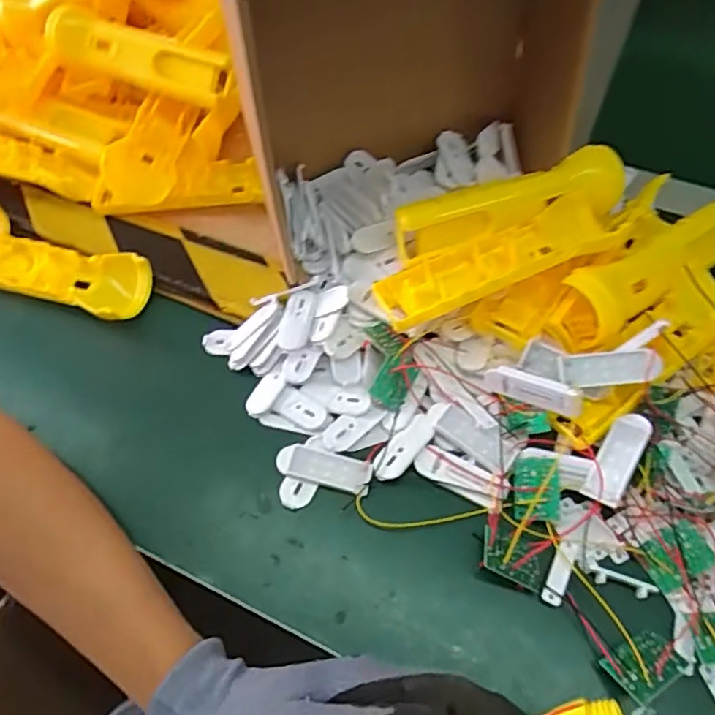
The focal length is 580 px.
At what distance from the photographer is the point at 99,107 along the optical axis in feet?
1.650

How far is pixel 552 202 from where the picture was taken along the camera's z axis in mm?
381

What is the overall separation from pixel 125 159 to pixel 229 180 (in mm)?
77

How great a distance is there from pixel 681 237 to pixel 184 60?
1.249 feet

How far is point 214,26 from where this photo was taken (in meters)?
0.458

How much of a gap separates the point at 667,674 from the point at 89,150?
1.709 ft

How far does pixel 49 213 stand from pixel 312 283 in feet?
0.786

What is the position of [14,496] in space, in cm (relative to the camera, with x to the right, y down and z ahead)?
(-18.0, 7.3, 30.7)

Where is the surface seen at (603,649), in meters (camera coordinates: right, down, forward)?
(0.126, 0.150, 0.299)

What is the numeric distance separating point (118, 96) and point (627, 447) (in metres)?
0.487

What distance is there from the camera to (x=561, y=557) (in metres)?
0.325

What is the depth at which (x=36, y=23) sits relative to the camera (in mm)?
488

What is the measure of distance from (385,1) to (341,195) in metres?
0.138

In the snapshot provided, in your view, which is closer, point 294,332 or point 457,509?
point 457,509

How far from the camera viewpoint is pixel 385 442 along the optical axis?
366 millimetres

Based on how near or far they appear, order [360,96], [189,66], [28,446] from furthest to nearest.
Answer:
[189,66] → [360,96] → [28,446]

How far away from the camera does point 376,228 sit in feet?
1.298

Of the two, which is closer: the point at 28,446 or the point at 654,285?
the point at 28,446

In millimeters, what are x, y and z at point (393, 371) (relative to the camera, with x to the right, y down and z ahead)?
(23, 9, 370)

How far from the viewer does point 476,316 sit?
1.220ft

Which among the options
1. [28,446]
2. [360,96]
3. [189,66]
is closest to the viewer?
[28,446]

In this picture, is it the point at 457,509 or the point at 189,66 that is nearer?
the point at 457,509

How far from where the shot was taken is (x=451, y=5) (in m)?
0.309
